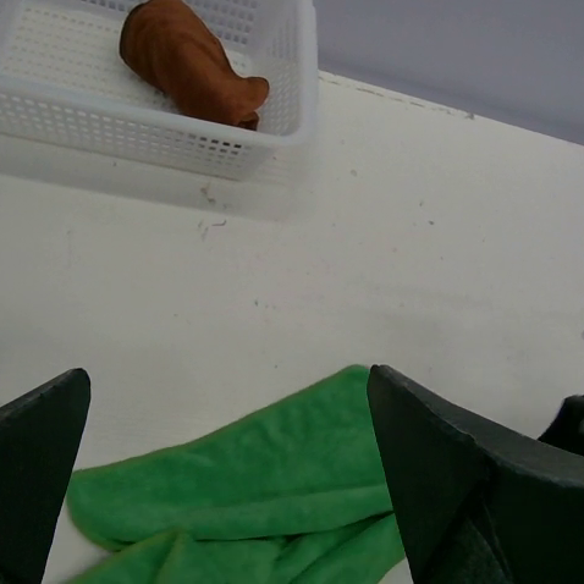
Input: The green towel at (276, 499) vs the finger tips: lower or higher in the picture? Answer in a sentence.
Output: The green towel at (276, 499) is lower in the picture.
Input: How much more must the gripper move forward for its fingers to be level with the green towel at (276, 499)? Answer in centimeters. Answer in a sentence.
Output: Projected onto the approach axis, the distance from the fingertips to the green towel at (276, 499) comes to 5.1 centimeters.
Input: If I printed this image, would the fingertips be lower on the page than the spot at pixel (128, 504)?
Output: No.
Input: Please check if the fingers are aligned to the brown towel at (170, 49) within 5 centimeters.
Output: no
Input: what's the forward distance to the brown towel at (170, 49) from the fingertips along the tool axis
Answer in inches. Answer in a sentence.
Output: The along-axis distance from the fingertips to the brown towel at (170, 49) works out to 16.1 inches.
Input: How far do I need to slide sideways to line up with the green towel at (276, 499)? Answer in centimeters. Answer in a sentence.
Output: Relative to the jaws, the side-to-side position of the green towel at (276, 499) is 2.5 centimeters to the right.
